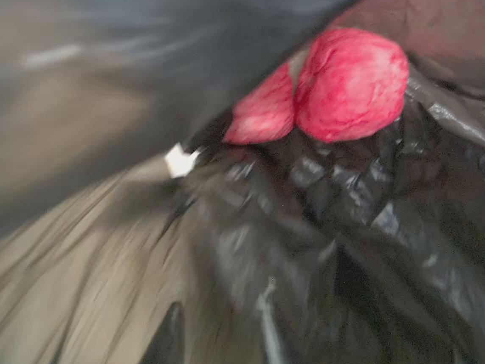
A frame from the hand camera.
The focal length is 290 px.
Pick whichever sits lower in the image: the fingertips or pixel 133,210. The fingertips are lower in the image.
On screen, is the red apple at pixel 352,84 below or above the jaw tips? In the image, the red apple at pixel 352,84 is above the jaw tips.
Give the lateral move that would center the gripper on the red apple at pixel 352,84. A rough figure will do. Estimate: 0.08 meters right.
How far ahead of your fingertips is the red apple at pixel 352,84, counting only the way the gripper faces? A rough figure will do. 0.11 meters.
